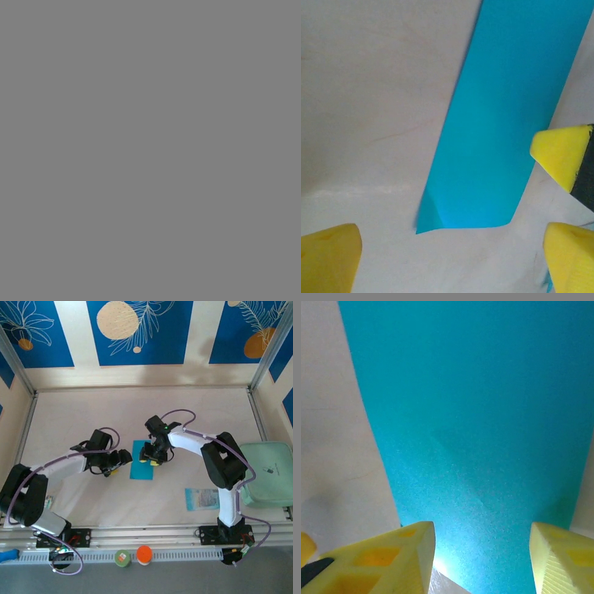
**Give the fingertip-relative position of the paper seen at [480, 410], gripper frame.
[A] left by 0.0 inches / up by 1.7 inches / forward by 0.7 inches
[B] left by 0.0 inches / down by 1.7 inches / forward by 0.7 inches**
[A] left by 0.0 inches / up by 1.7 inches / forward by 0.7 inches

